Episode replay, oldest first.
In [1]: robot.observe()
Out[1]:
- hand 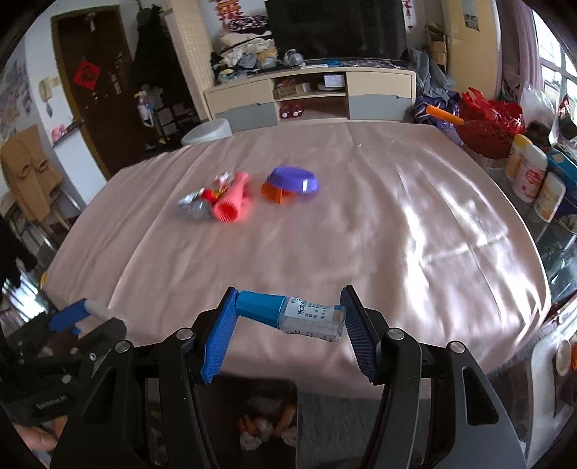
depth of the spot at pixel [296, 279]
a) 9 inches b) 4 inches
a)
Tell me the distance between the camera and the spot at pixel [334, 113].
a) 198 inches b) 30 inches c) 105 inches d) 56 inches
d)
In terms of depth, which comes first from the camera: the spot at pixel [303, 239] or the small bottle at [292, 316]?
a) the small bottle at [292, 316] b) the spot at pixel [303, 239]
a)
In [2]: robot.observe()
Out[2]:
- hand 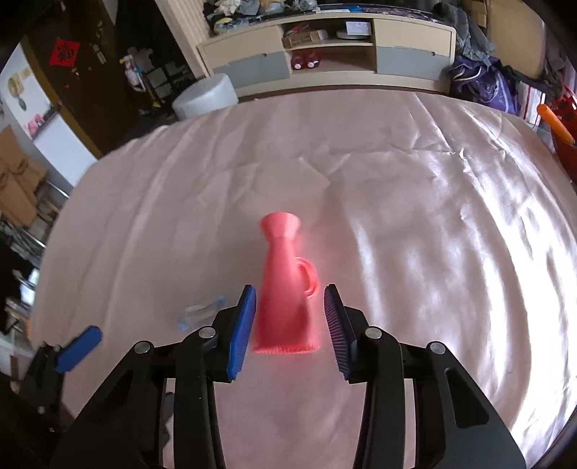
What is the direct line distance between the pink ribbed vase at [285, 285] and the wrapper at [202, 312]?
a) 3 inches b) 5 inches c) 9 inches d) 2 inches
a)
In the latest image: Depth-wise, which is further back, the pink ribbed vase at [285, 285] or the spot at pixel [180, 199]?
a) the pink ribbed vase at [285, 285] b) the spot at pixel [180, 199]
b)
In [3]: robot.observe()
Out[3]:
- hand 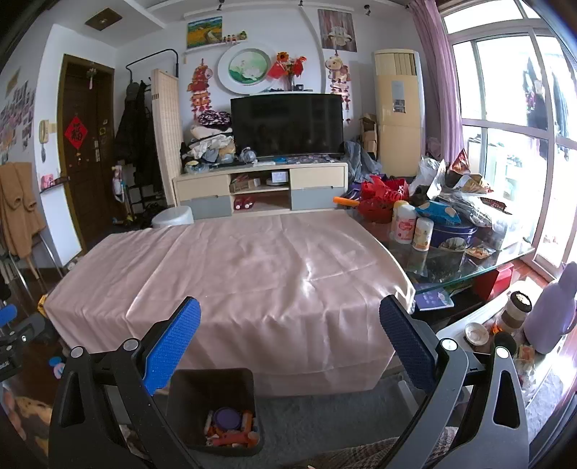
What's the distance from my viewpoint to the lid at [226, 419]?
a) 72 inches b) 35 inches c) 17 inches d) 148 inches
c)
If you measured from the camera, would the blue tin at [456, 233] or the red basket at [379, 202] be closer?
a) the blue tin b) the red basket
a)
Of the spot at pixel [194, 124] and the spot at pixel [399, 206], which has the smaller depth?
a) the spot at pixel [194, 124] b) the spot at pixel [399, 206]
b)
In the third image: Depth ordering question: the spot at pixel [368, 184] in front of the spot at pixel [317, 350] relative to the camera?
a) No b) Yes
a)
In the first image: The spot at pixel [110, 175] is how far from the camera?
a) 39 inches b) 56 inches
b)
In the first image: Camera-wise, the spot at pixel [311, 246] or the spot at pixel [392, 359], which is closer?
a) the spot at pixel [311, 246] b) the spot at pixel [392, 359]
b)
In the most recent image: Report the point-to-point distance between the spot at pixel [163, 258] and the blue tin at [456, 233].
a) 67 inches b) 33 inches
b)
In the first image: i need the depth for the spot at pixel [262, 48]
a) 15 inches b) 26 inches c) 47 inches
c)
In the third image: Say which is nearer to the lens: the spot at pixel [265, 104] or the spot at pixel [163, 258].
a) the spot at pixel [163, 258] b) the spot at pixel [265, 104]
a)
